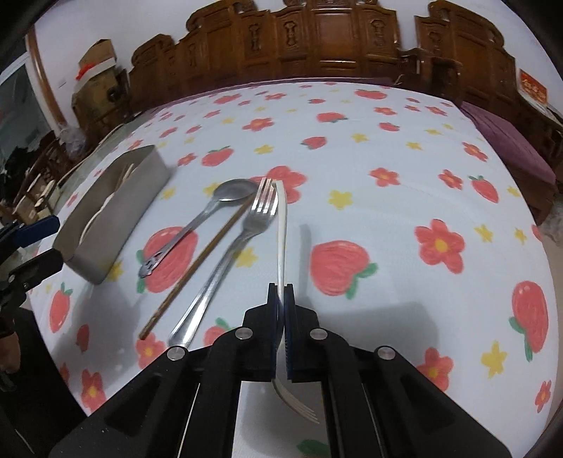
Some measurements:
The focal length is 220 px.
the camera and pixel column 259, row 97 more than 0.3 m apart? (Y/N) Y
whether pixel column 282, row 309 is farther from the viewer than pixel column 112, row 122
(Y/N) N
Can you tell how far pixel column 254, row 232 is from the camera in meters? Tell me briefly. Pixel column 254, row 232 lies at roughly 0.196 m from the camera.
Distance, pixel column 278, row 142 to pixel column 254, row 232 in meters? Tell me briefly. The distance separating pixel column 278, row 142 and pixel column 254, row 232 is roughly 0.165 m.
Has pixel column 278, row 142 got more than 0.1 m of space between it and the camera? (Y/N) Y
